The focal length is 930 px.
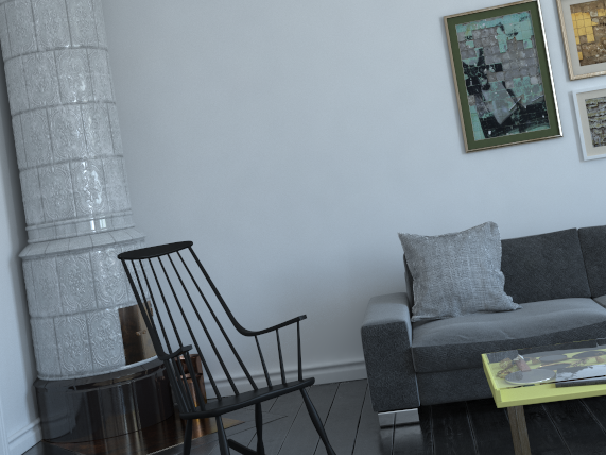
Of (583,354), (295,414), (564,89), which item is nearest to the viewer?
(295,414)

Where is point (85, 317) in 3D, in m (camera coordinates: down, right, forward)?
(0.48, -1.18, 5.11)

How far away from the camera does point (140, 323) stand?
17.3 feet

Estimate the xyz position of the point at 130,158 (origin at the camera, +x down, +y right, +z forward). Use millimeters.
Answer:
(-422, -1064, 5714)

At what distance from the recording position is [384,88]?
18.1ft

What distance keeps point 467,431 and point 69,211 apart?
2414 millimetres

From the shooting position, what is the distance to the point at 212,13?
5.60 metres

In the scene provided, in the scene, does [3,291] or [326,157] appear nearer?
[3,291]

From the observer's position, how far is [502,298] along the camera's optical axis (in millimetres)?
4781

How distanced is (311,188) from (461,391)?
168 centimetres

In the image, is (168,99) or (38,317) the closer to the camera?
(38,317)

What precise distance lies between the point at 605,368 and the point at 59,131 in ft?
24.5

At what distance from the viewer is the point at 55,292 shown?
5115mm

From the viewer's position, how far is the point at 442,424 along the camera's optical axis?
4.37 meters

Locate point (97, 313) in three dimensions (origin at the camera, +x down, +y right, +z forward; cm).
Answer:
(46, -112, 512)

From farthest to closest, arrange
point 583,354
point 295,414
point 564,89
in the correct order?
1. point 583,354
2. point 564,89
3. point 295,414

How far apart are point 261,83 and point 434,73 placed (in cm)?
103

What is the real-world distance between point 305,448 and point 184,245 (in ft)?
3.51

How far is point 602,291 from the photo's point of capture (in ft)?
16.4

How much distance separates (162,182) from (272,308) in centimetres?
101

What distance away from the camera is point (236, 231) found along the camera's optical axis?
5.66 m

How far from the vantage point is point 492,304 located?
189 inches
